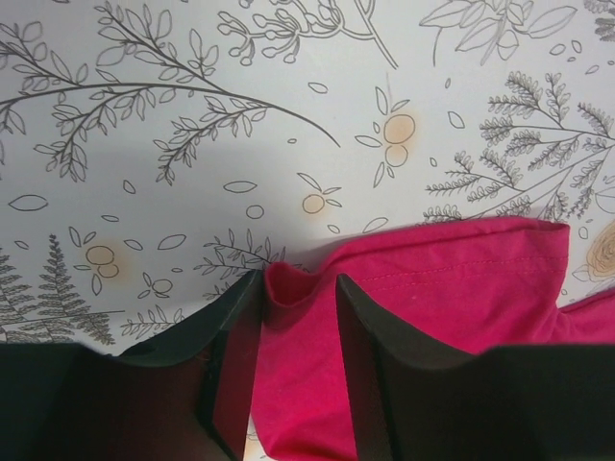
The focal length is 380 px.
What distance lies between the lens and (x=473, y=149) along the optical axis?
0.501 ft

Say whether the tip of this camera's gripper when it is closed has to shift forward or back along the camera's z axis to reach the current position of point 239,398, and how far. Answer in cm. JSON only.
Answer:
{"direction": "back", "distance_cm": 4.6}

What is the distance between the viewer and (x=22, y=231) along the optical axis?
121 mm

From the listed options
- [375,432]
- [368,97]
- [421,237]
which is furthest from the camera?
[421,237]

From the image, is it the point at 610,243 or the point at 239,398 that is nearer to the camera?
the point at 239,398

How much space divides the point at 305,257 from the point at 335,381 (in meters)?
0.067

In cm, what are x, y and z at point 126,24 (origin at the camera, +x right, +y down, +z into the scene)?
(-4.9, -5.9, 10.5)

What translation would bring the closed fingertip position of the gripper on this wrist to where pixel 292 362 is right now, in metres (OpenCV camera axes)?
(-0.002, 0.040, 0.021)

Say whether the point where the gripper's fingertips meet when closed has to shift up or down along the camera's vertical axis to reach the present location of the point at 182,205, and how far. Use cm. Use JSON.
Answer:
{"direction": "up", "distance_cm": 2.8}

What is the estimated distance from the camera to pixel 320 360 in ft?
0.565

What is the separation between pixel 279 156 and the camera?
13.3 cm

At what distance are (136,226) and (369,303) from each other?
8.3cm

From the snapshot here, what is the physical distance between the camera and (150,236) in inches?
5.24

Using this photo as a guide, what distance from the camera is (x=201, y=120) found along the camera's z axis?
4.76 inches

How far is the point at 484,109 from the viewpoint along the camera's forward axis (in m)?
0.146

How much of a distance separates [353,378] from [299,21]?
0.107m

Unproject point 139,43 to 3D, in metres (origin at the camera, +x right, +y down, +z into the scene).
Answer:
(-0.046, -0.055, 0.108)

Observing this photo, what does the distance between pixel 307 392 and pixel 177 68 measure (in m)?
0.147

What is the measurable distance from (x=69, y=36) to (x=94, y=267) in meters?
0.073

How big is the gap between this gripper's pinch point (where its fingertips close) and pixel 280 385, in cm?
5.9

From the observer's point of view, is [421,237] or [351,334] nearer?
[351,334]

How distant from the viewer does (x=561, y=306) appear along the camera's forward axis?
21.3cm

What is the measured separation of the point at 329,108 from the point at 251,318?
0.250 ft

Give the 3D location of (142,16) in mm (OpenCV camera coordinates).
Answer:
(-44, -61, 105)

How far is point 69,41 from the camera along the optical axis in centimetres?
10.3

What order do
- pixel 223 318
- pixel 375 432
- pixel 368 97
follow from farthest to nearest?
pixel 368 97 → pixel 223 318 → pixel 375 432

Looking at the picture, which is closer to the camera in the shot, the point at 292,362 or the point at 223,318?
the point at 223,318
